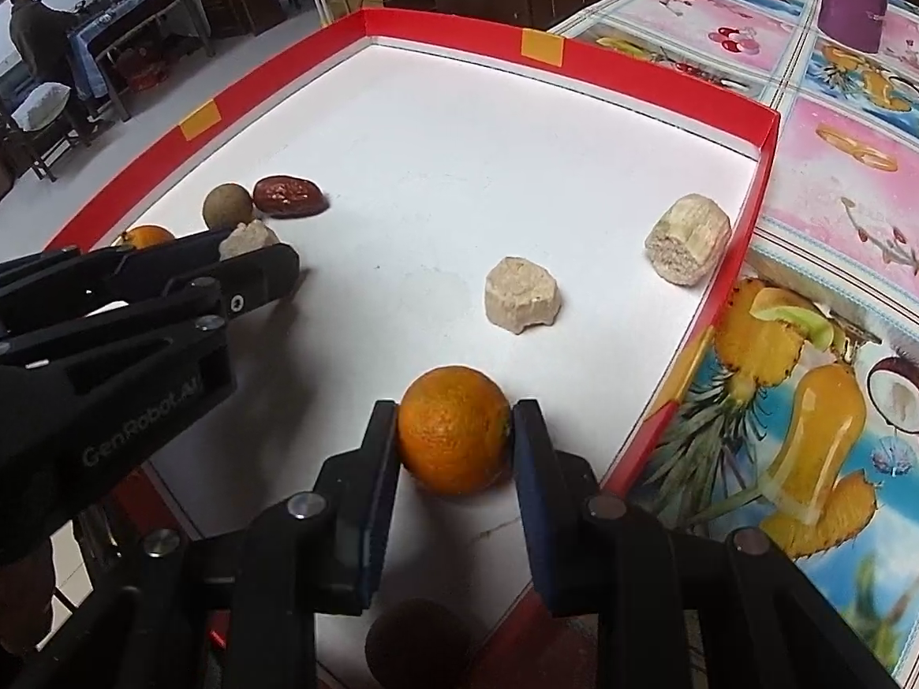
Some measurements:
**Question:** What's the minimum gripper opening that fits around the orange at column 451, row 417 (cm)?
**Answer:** 2.5

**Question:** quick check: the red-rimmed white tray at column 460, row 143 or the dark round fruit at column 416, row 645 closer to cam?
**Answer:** dark round fruit

